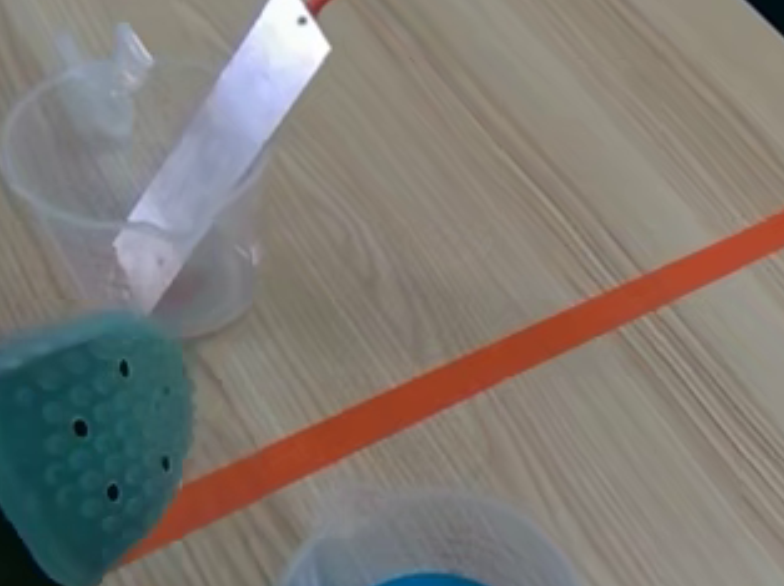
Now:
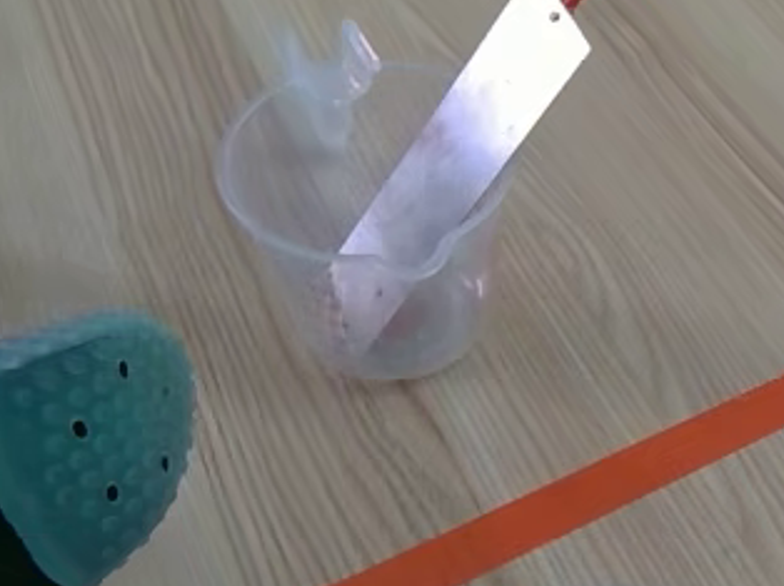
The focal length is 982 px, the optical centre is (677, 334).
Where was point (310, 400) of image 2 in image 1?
hidden
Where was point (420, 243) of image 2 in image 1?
[193, 216]
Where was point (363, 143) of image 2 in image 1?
[140, 129]
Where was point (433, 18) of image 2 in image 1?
[214, 18]
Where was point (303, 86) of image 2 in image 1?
[79, 78]
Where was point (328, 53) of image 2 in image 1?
[108, 49]
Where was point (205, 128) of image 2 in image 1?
out of view
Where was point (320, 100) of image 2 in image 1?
[97, 91]
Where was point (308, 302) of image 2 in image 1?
[89, 268]
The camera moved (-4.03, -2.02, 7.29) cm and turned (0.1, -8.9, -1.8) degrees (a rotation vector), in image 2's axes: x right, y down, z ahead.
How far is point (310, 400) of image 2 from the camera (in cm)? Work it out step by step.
Match in image 1: hidden, so can't triangulate
Estimated depth ≈ 36.4 cm
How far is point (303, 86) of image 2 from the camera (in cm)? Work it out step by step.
Match in image 1: (79, 78)
Lens distortion: too large to triangulate
Estimated depth ≈ 34.0 cm
